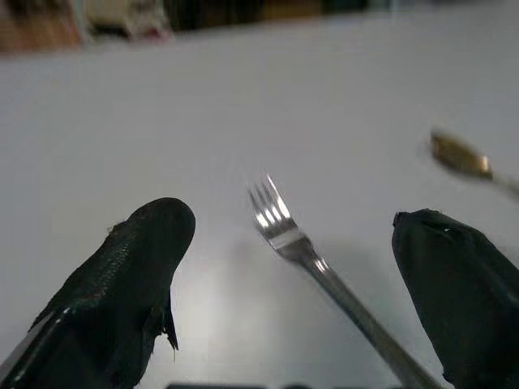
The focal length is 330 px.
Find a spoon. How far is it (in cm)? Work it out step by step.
Position in the image: (452, 153)
Edges: (468, 176), (482, 154)
Size in pixels = √((482 - 468)² + (176 - 154)²) = 26 px
Real size ≈ 2.0 cm
Distance from the camera = focal length × real size / size in pixels = 330 × 2.0 / 26 = 25.4 cm
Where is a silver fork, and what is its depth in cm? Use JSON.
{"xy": [276, 224], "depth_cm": 23.7}
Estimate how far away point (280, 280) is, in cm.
20.2
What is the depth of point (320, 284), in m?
0.20
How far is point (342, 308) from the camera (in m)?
0.19
